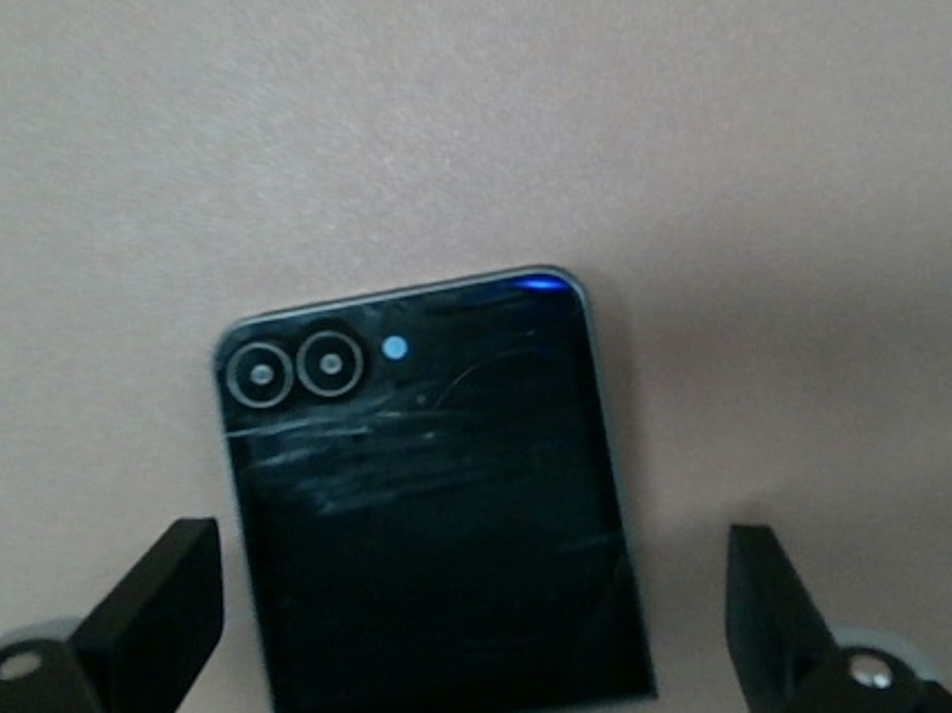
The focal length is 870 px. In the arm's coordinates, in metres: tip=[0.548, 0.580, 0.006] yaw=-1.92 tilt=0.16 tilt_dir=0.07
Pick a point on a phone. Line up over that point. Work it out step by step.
Phone: at (431, 509)
Spot straight below the gripper: (481, 546)
Offset right in the image ≈ -0.009 m
Offset up in the image ≈ 0.007 m
Image right, in the arm's axes = (cos(yaw), sin(yaw)) = (cos(-1.92), sin(-1.92)) = (-0.342, -0.940)
Image up, in the arm's axes = (-sin(yaw), cos(yaw)) = (0.940, -0.342)
Move = offset right * image right + offset up * image up = -0.009 * (-0.342, -0.940) + 0.007 * (0.940, -0.342) = (0.010, 0.006) m
Target = tip + move = (0.548, 0.580) + (0.010, 0.006) = (0.558, 0.586) m
Distance to move = sqrt(0.010^2 + 0.006^2) = 0.012 m
Lined up before the move (within 0.02 m)? 0.012 < 0.02, so yes
